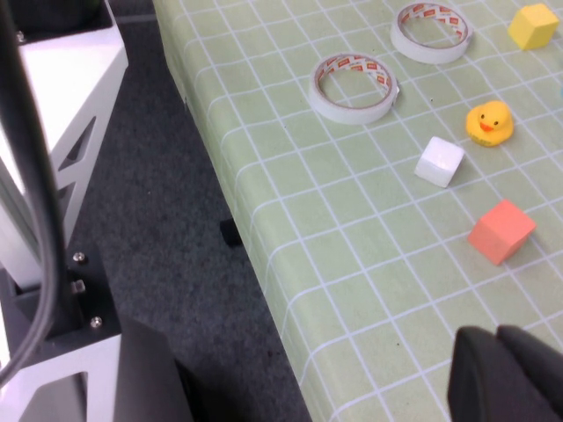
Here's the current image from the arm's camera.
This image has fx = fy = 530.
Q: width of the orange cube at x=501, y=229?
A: 5.0 cm
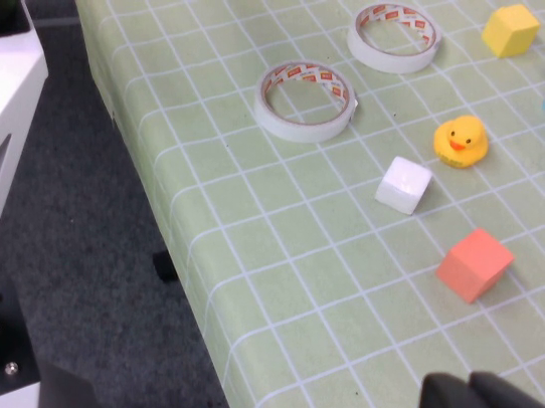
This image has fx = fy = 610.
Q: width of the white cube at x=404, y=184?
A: 3.4 cm
